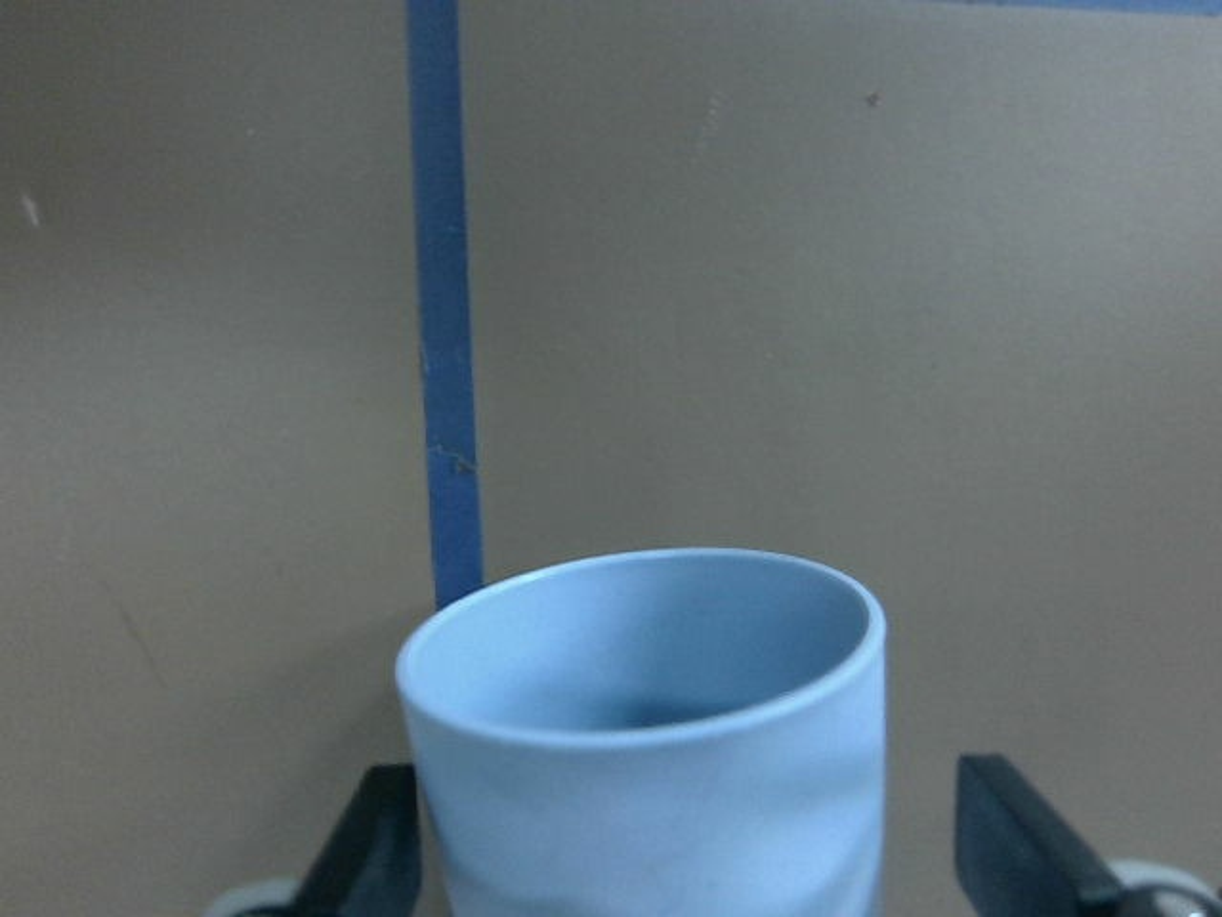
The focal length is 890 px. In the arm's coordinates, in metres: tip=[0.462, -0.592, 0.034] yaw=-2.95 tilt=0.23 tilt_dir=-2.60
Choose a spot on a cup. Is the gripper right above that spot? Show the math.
Cup: at (650, 765)
Where the gripper would land: (680, 781)
Error right in the image ≈ -0.015 m
Error up in the image ≈ 0.018 m
Image right, in the arm's axes = (cos(yaw), sin(yaw)) = (cos(-2.95), sin(-2.95)) = (-0.982, -0.190)
Image up, in the arm's axes = (-sin(yaw), cos(yaw)) = (0.190, -0.982)
Move = error right × image right + error up × image up = -0.015 × (-0.982, -0.190) + 0.018 × (0.190, -0.982) = (0.018, -0.015) m
Target = tip + move = (0.462, -0.592) + (0.018, -0.015) = (0.480, -0.607) m
Distance to move = √(0.018² + (-0.015)²) = 0.023 m
Lined up (within 0.02 m)? 0.023 ≥ 0.02, so no
